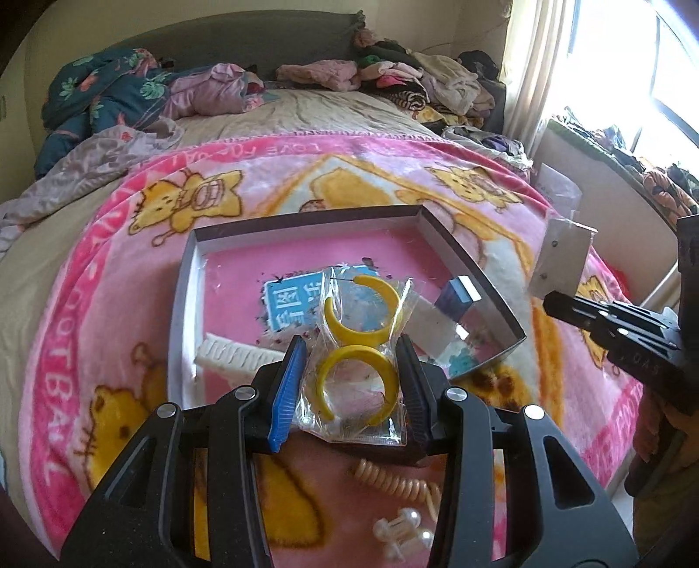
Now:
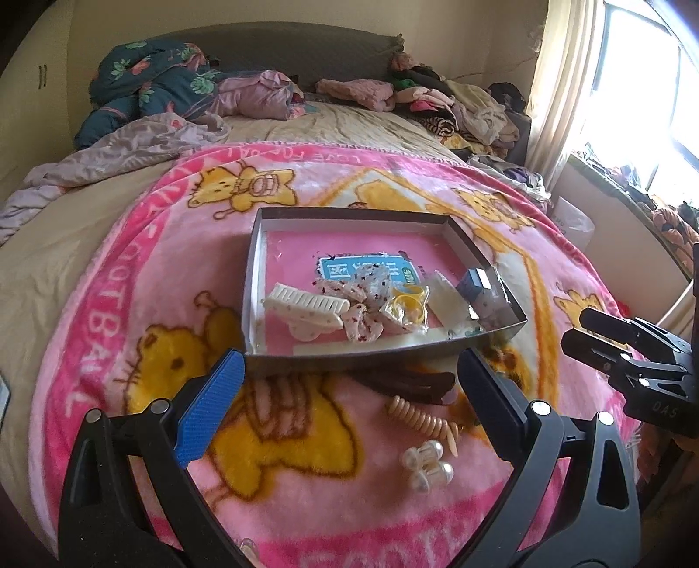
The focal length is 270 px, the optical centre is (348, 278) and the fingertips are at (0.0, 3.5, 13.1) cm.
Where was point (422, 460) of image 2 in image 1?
[395, 533]
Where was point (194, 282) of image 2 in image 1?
[131, 332]
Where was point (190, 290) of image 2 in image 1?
[128, 342]
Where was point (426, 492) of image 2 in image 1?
[401, 562]
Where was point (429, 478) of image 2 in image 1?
[403, 549]
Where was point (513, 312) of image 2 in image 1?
[509, 324]
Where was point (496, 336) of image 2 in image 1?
[491, 361]
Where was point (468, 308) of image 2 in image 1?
[452, 327]
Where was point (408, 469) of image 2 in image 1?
[381, 540]
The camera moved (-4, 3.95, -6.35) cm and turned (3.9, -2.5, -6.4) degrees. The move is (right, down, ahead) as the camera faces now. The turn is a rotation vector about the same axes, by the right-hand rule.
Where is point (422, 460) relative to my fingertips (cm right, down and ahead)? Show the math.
Match in image 1: (395, 533)
Lens distortion: too large to triangulate
Depth ≈ 16.7 cm
Right of the camera ≈ 5.6 cm
Down from the camera ≈ 14.0 cm
Offset = (right, down, depth) - fingertips = (5.6, 14.0, 16.7) - (0.0, 3.5, 13.1) = (5.6, 10.5, 3.6) cm
Would the fingertips close on that exact spot? no
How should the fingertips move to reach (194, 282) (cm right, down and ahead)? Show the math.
Match in image 1: (131, 332)
Lens distortion: too large to triangulate
Depth ≈ 27.4 cm
Right of the camera ≈ -17.7 cm
Down from the camera ≈ 0.5 cm
Offset = (right, down, depth) - fingertips = (-17.7, 0.5, 27.4) - (0.0, 3.5, 13.1) = (-17.7, -3.0, 14.3) cm
Would the fingertips close on that exact spot? no
